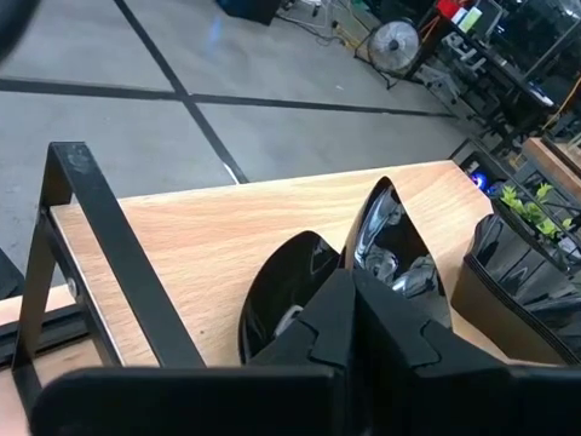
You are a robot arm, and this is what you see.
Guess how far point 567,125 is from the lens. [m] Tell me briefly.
Point 567,125 sits 3.562 m from the camera.
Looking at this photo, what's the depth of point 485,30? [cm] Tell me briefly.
Measured from the camera, point 485,30 is 388.4 cm away.
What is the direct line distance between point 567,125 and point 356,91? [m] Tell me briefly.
Point 356,91 lies at a distance from point 567,125 of about 2.099 m.
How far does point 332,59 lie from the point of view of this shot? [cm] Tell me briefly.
From where the picture was taken, point 332,59 is about 361.2 cm away.
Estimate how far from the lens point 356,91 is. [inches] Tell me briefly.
The z-distance from the camera to point 356,91 is 132.2 in.
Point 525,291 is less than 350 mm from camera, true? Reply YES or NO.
YES
